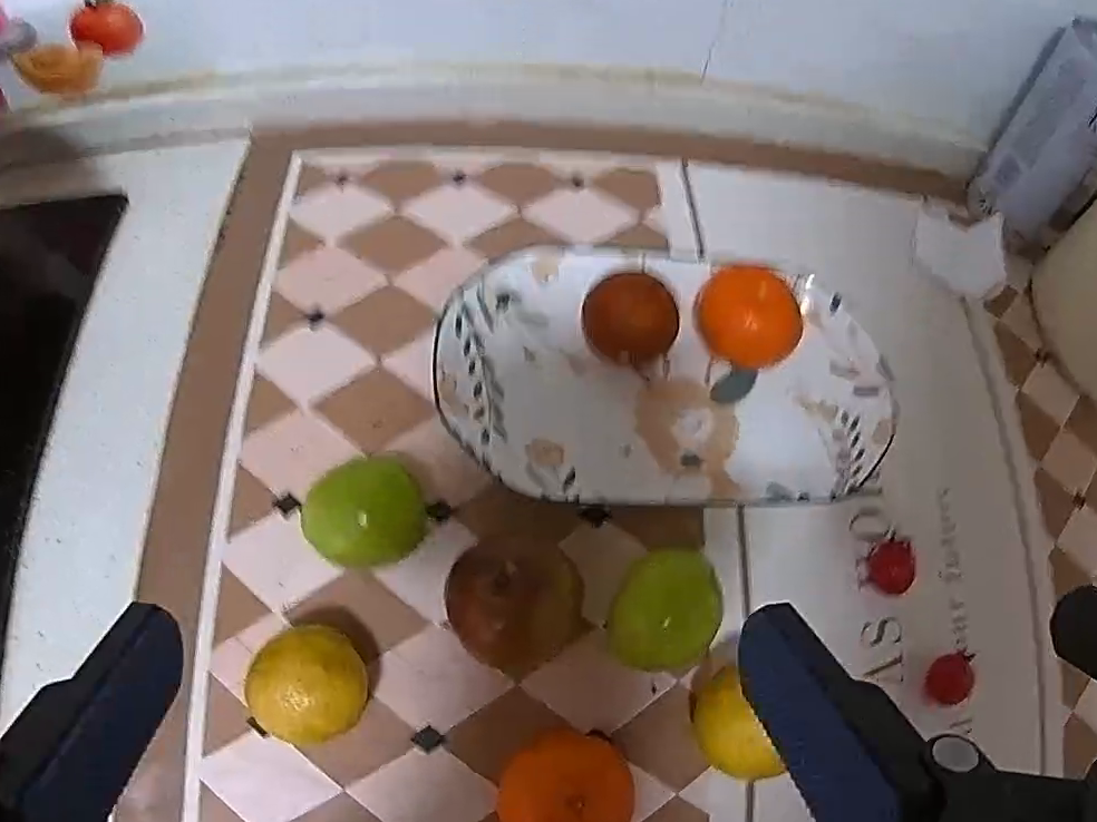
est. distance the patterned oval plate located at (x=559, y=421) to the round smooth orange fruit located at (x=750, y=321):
12.3 cm.
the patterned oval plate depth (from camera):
38.1 cm.
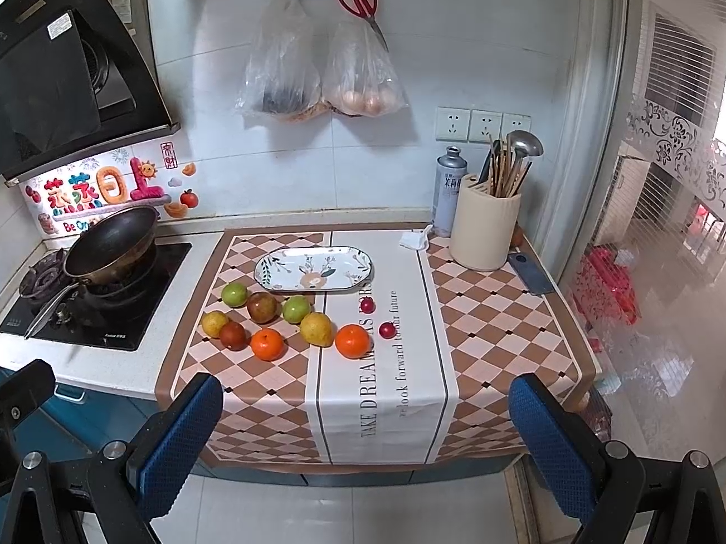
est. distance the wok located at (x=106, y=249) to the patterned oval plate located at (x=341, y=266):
71.0 cm.
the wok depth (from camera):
80.4 cm.
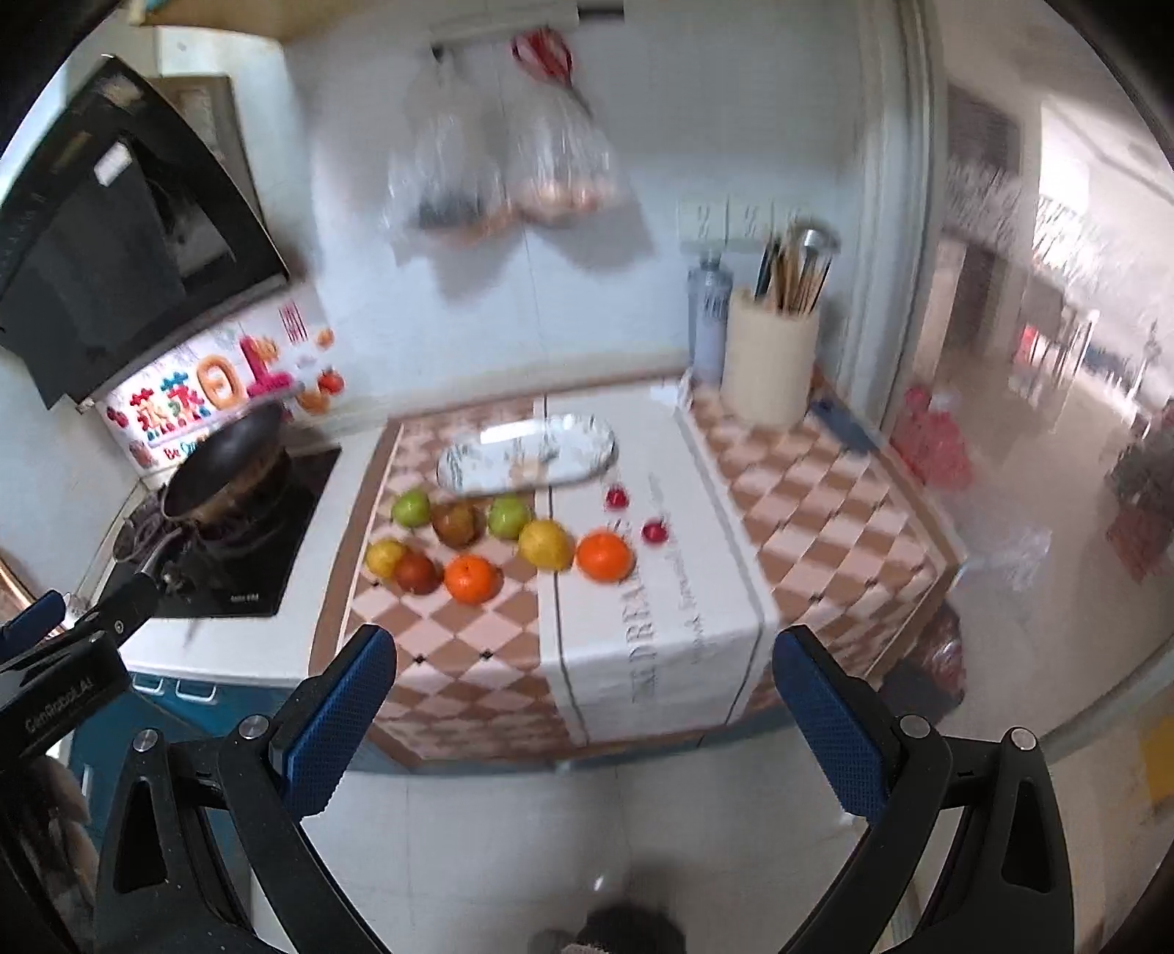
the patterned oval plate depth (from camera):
72.7 cm.
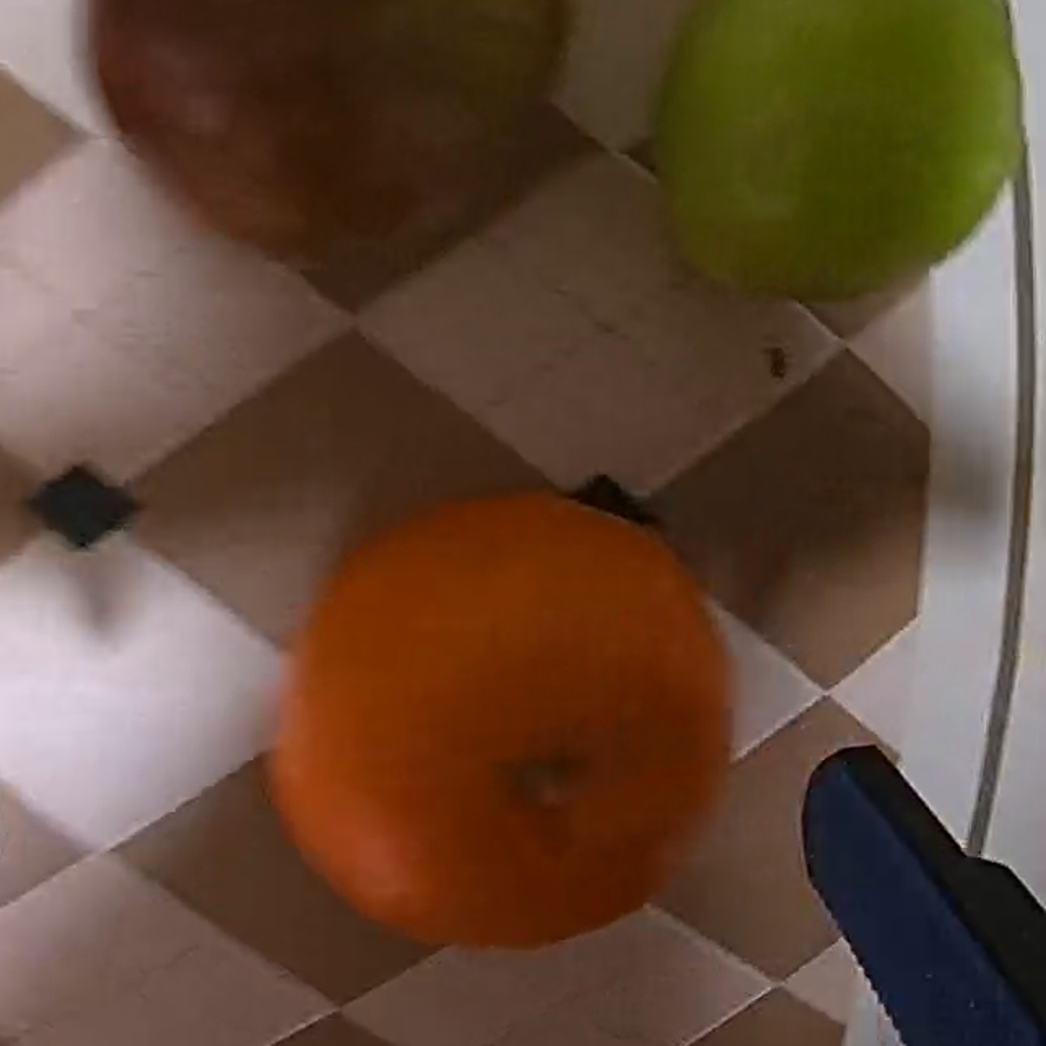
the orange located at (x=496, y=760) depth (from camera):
11.2 cm.
